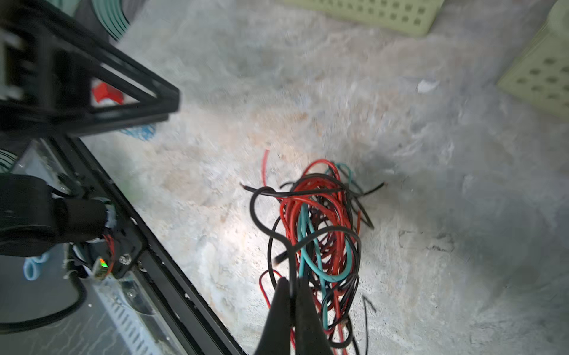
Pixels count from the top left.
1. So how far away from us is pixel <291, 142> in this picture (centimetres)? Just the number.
28.8
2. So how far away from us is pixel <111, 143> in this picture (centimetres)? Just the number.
37.9
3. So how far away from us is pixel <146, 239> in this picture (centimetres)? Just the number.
32.2
